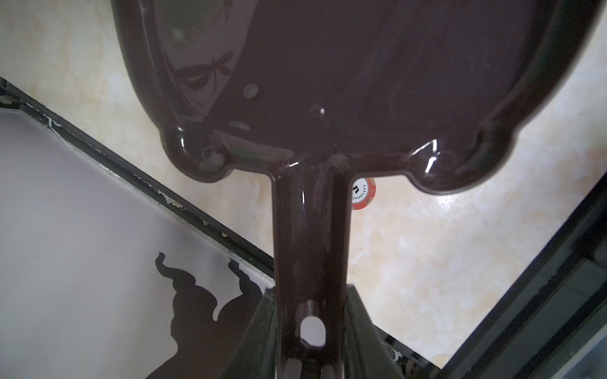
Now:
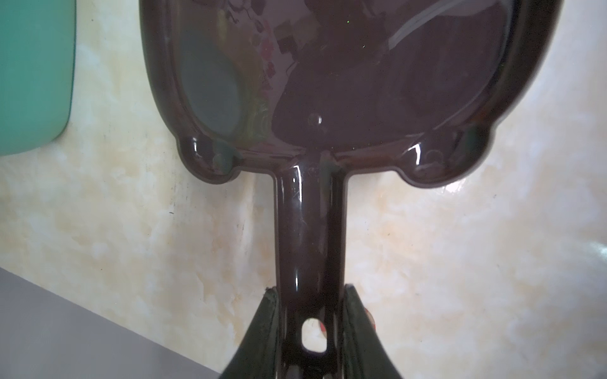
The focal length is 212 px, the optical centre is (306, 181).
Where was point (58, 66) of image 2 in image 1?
out of view
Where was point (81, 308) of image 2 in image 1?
[130, 165]
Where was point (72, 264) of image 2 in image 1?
[136, 122]
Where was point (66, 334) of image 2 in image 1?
[104, 195]
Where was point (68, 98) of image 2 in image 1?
out of view
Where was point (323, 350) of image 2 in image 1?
on the gripper
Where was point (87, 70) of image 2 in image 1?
out of view
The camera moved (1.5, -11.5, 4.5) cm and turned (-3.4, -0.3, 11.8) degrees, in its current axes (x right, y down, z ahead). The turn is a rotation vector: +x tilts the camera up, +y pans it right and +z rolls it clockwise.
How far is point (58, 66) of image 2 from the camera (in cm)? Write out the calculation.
Same point in image 1: out of view, so can't triangulate
Depth ~ 14.0 cm
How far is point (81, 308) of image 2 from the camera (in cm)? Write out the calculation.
Same point in image 1: (130, 165)
Lens distortion: small, but non-square pixels can throw off triangulation
Depth ~ 22.2 cm
